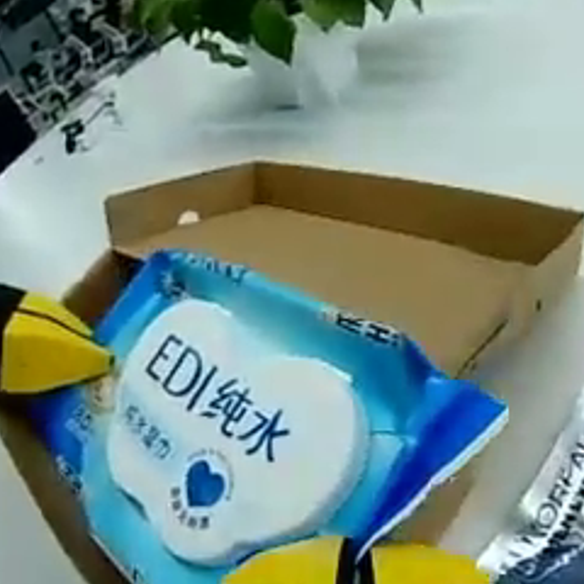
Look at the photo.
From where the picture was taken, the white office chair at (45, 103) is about four hundred sixty-three centimetres away.
